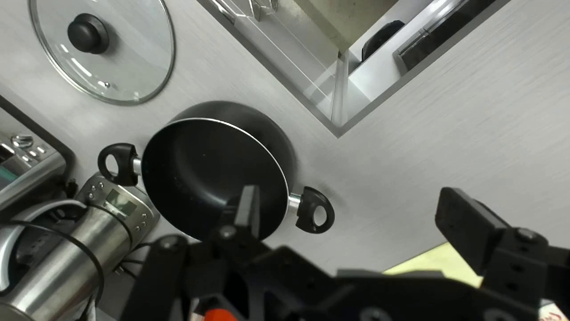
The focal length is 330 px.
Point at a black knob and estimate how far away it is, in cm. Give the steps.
Pixel: (87, 34)
Opposite edges: (76, 48), (101, 22)
Size in pixels = √((101 - 76)² + (48 - 22)²) = 36 px
Physical size ≈ 5.4 cm
Distance from the camera = focal length · physical size / size in pixels = 330 · 5.4 / 36 = 49.5 cm
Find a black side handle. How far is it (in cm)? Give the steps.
Pixel: (313, 199)
Opposite edges: (299, 207), (334, 216)
Size in pixels = √((334 - 299)² + (216 - 207)²) = 36 px
Physical size ≈ 5.5 cm
Distance from the camera = focal length · physical size / size in pixels = 330 · 5.5 / 36 = 50.4 cm
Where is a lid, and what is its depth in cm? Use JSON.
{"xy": [105, 38], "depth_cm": 49.6}
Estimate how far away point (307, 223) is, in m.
0.505
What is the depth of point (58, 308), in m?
0.569
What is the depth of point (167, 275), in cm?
9.2
